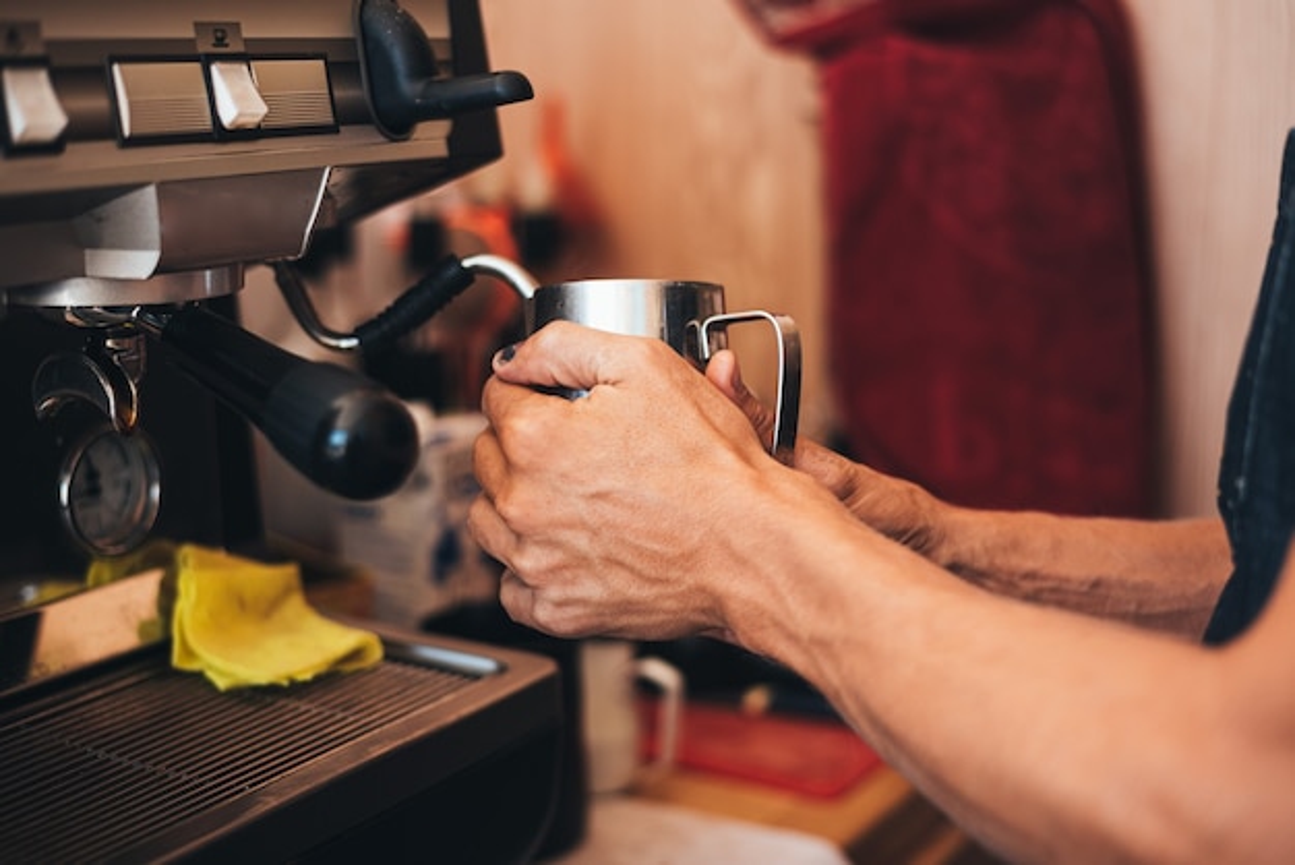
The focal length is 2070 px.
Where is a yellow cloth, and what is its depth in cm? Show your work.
Pixel: (255, 623)
Edge pixels: (176, 597), (375, 663)
Apparent span = √((375 - 176)² + (663 - 597)²) = 210 px
Physical span ≈ 11.0 cm
Depth = focal length × physical span / apparent span = 2070 × 11.0 / 210 = 108.4 cm
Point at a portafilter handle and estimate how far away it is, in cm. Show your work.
Pixel: (298, 404)
Edge pixels: (143, 313), (410, 472)
Apparent span = √((410 - 143)² + (472 - 313)²) = 311 px
Physical span ≈ 13.3 cm
Depth = focal length × physical span / apparent span = 2070 × 13.3 / 311 = 88.5 cm
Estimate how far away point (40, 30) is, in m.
0.850
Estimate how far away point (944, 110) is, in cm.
147.9
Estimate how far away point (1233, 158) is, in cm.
146.8
